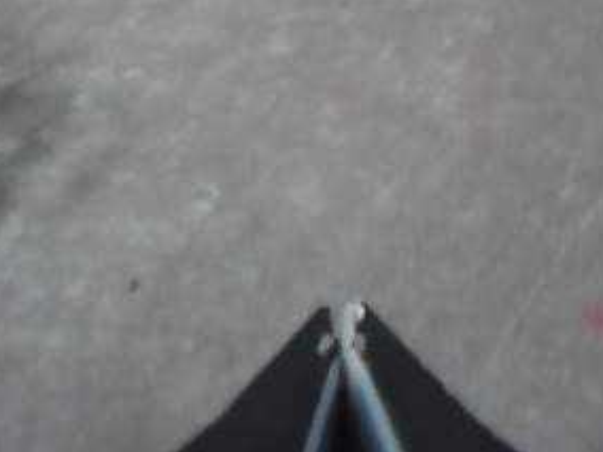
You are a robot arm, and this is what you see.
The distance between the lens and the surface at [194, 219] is 369 millimetres.
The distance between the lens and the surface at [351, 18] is 495 millimetres.
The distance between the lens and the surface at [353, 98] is 428 millimetres.
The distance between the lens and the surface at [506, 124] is 393 millimetres.
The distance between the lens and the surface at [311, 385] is 105 millimetres.
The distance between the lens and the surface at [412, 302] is 317 millimetres.
